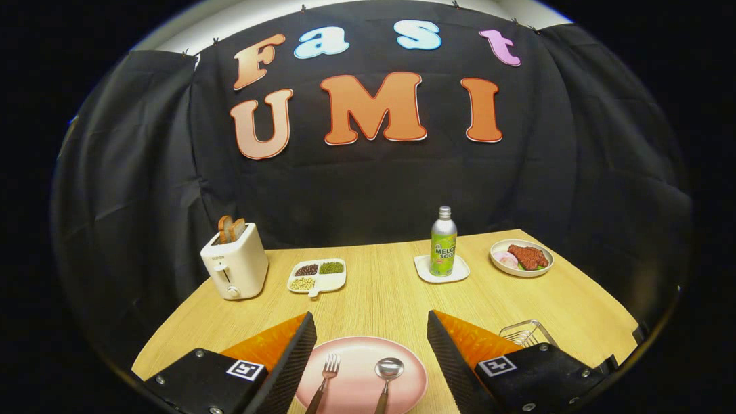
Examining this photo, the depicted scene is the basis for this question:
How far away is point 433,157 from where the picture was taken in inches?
28.53

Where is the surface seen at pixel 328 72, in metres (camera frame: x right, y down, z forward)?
(-0.138, -0.546, 0.631)

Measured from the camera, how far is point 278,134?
2.358 ft

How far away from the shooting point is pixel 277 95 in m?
0.67

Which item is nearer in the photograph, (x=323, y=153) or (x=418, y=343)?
(x=418, y=343)

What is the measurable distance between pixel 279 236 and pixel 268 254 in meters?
0.16

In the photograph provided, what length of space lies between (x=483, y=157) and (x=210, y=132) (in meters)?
1.10

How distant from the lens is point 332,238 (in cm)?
83.4

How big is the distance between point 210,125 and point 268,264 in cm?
72.4

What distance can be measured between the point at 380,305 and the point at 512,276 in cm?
34.3

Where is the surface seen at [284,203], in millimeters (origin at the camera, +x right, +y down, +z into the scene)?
(-318, -18, 808)

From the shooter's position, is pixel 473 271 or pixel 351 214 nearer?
pixel 473 271

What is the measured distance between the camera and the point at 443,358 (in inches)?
3.58

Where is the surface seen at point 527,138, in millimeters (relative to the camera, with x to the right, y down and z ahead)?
(625, -333, 673)

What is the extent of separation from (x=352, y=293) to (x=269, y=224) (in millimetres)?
543

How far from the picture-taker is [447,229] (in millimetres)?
466

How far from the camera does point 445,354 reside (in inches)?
3.46

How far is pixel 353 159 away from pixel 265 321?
612 mm

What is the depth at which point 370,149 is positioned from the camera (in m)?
0.72

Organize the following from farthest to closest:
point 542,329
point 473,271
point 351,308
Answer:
point 473,271
point 351,308
point 542,329

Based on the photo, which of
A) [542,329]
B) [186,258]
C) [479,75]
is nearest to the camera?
[542,329]

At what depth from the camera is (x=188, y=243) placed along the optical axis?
706mm

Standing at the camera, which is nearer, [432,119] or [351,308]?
[351,308]
